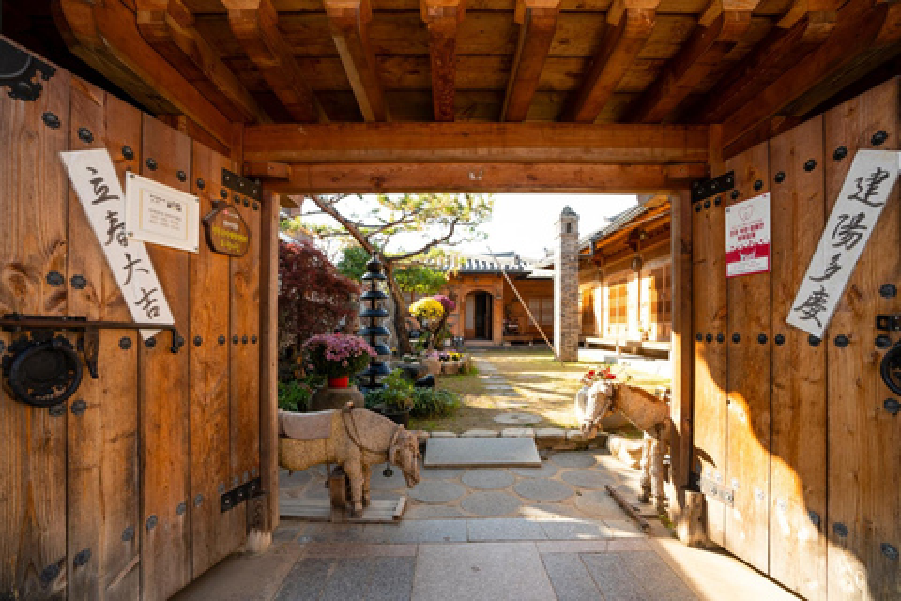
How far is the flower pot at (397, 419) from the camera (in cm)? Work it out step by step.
Opposite edges: (382, 412), (409, 423)
Real span: about 38.7 cm
Span in pixels = sqrt((409 - 382)^2 + (423 - 412)^2) = 29 px
Focal length: about 370 px
Depth = focal length * real span / span in pixels = 370 * 38.7 / 29 = 493.8 cm
